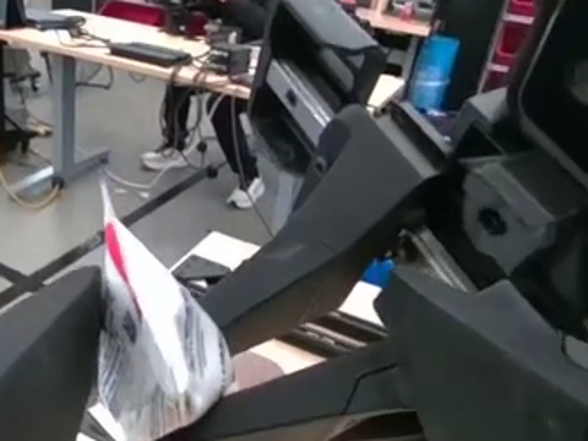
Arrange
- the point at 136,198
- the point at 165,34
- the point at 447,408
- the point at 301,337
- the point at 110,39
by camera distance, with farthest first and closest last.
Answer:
the point at 136,198, the point at 165,34, the point at 110,39, the point at 301,337, the point at 447,408

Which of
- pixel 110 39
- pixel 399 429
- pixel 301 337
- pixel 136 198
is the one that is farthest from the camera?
pixel 136 198

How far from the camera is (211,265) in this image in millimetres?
766

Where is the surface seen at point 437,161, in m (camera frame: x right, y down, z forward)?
(0.034, -0.014, 0.145)

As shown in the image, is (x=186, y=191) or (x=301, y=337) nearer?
(x=301, y=337)

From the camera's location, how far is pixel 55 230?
2.396 m

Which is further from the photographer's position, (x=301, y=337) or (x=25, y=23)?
(x=25, y=23)

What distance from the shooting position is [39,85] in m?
3.603

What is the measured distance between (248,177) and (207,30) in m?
0.732

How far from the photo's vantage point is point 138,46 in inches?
86.80

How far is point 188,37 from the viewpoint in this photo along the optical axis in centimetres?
250.4

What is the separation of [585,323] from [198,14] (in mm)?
2734

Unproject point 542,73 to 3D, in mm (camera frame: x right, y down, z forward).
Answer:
(51, -31, 128)

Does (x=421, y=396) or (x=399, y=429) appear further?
(x=399, y=429)

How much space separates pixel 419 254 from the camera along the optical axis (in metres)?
0.155

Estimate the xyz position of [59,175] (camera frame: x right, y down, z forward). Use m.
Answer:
(-1.200, -0.229, 2.767)

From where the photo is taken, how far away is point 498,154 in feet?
0.475

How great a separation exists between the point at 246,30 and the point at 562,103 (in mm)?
2478

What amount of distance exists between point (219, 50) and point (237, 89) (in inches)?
10.53

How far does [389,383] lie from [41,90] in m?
3.975

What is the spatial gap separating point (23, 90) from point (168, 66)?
5.762 feet

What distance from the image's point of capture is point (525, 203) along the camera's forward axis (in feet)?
0.429

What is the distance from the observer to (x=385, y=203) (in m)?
0.134
